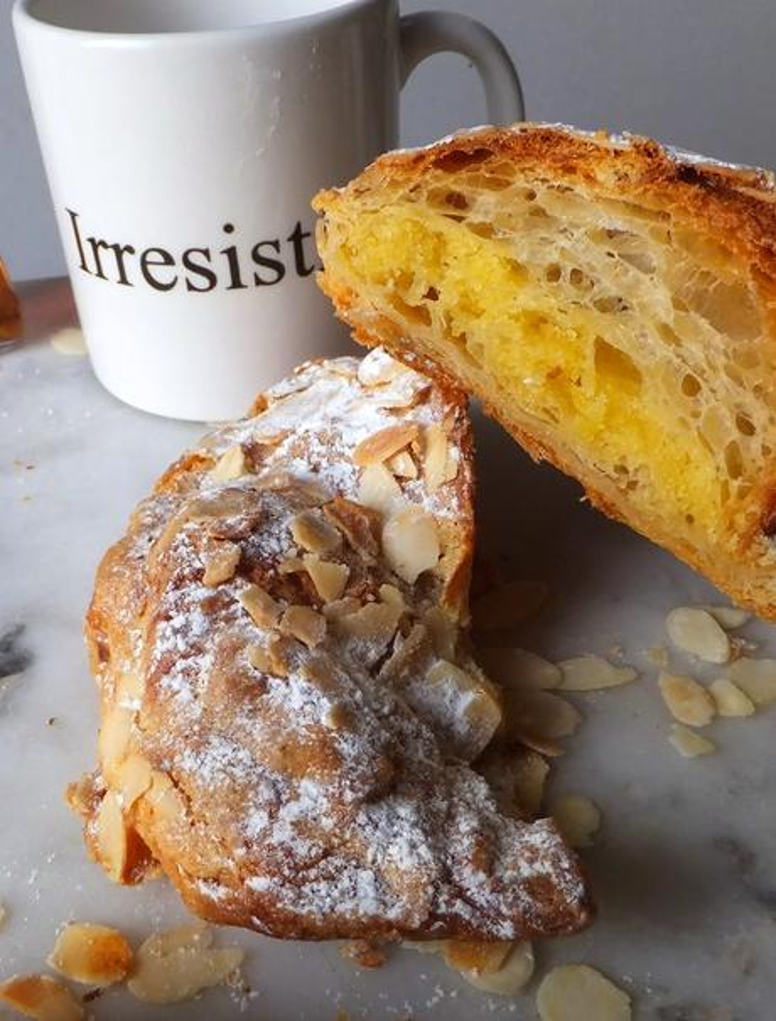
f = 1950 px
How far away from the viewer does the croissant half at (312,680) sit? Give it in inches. 12.6 inches
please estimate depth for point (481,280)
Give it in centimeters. 35.5 centimeters
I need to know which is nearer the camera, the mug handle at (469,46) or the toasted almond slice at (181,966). The toasted almond slice
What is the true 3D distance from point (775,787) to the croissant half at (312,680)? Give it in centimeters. 8.5 centimeters
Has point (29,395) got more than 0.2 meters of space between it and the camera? Yes
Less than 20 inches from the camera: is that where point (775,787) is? Yes
